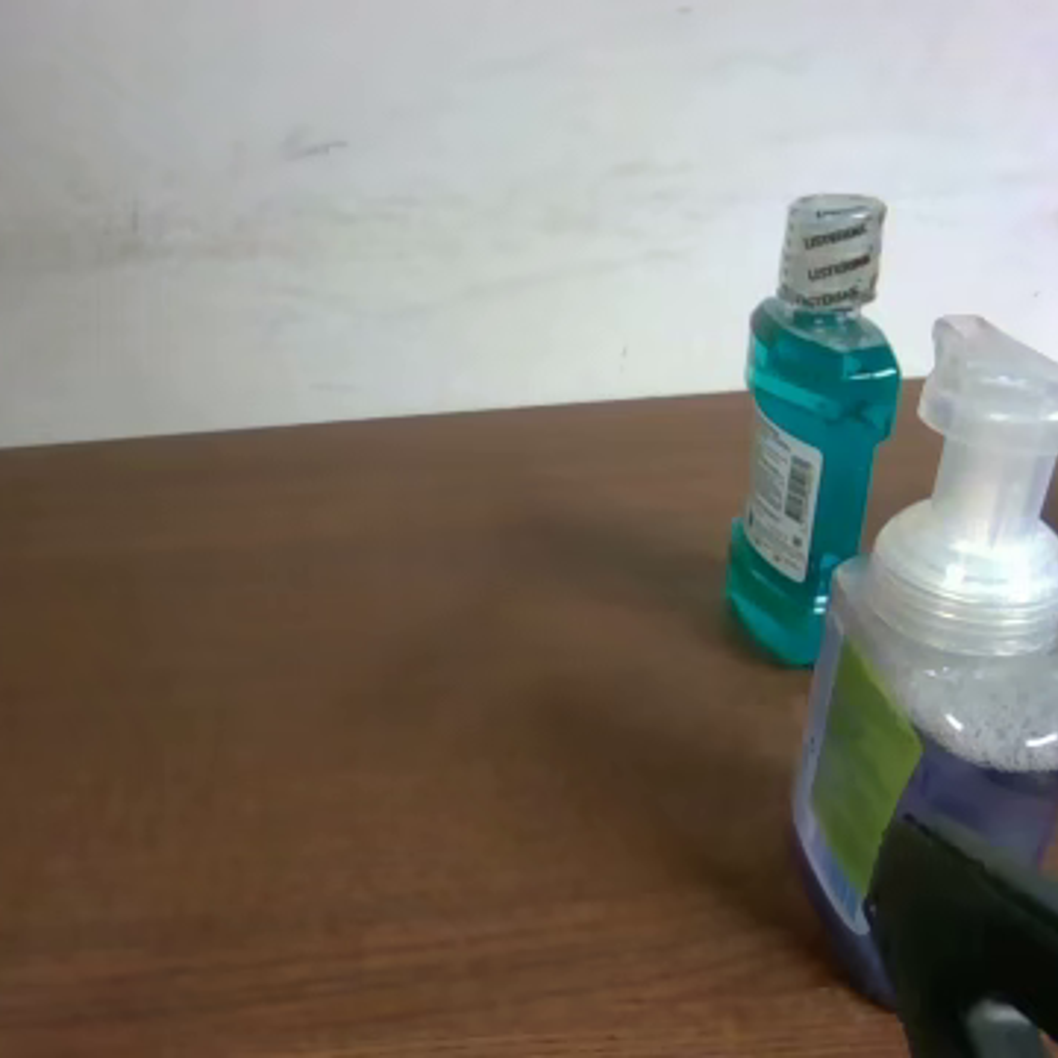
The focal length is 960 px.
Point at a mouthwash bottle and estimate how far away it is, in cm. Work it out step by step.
Location: (821, 362)
Edge pixels: (796, 663), (840, 195)
Size in pixels = sqrt((840 - 796)^2 + (663 - 195)^2) = 470 px
True size ≈ 17.7 cm
Distance = focal length * true size / size in pixels = 960 * 17.7 / 470 = 36.2 cm
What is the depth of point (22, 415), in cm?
62.8
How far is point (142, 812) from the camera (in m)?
0.340
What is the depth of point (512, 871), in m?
0.306
